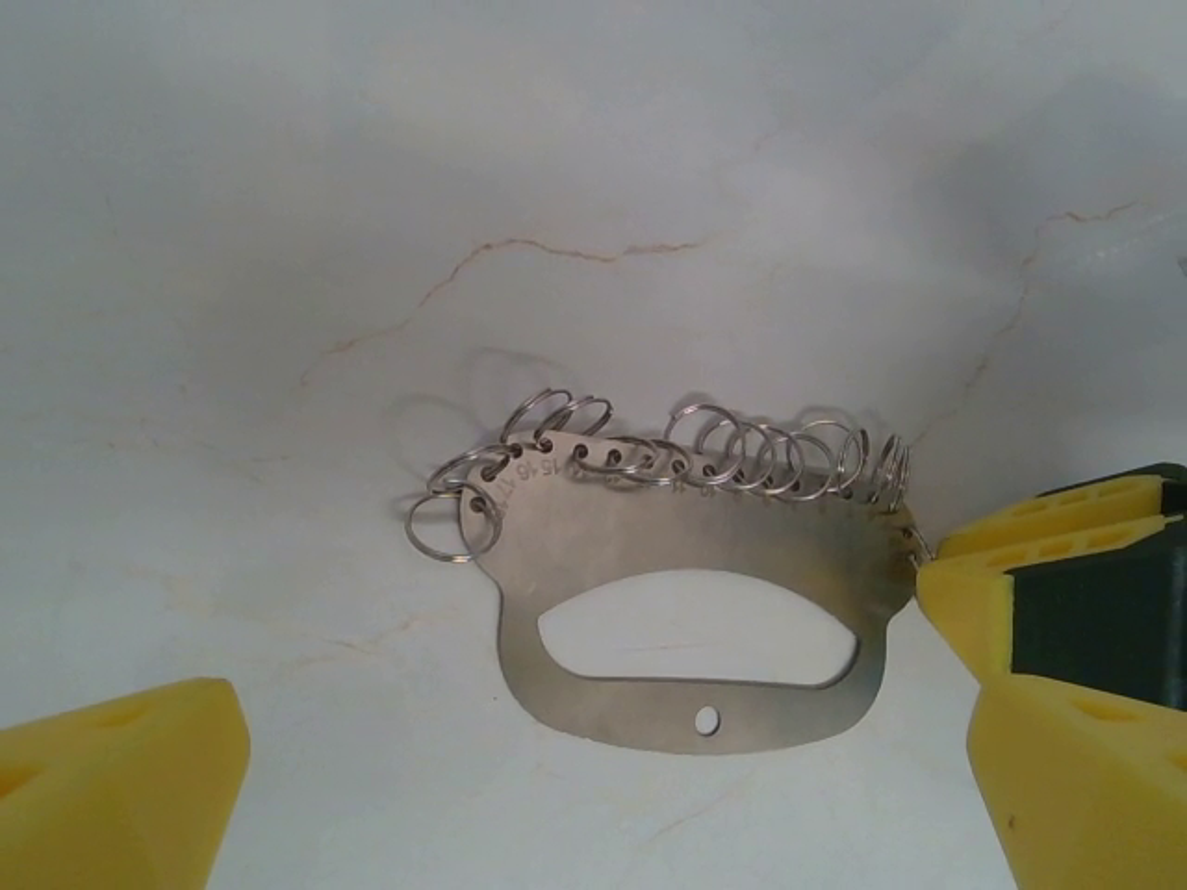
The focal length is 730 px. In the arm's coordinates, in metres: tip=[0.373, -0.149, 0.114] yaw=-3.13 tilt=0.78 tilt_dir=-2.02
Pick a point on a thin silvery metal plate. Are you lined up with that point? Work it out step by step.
Thin silvery metal plate: pixel (705, 542)
Spot straight below the gripper: (451, 668)
Error right in the picture ~ 0.073 m
Error up in the picture ~ 0.032 m
Picture right, in the arm's axes = (cos(yaw), sin(yaw)) = (cos(-3.13), sin(-3.13)) = (-1.000, -0.012)
Picture up, in the arm's axes = (-sin(yaw), cos(yaw)) = (0.012, -1.000)
Move = error right * picture right + error up * picture up = 0.073 * (-1.000, -0.012) + 0.032 * (0.012, -1.000) = (-0.073, -0.033) m
Goal = tip + move = (0.373, -0.149) + (-0.073, -0.033) = (0.300, -0.182) m
Length of the move = sqrt((-0.073)**2 + (-0.033)**2) = 0.080 m
Lined up (within 0.02 m)? 0.080 >= 0.02, so no
